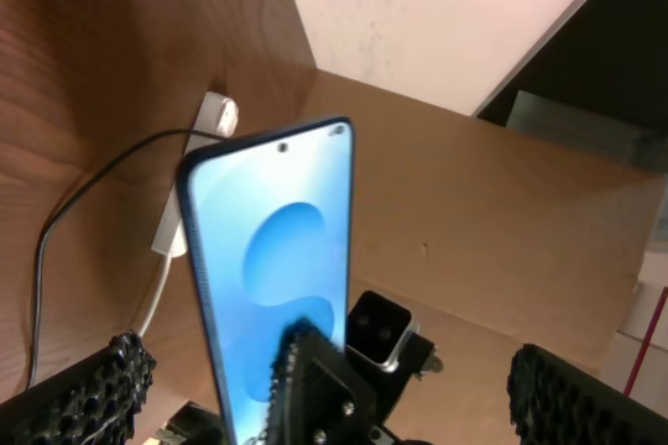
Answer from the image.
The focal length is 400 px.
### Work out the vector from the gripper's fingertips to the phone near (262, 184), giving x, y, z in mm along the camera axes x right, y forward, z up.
-22, 41, 47

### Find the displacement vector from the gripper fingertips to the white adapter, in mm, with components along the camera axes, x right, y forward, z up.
-135, 383, 157

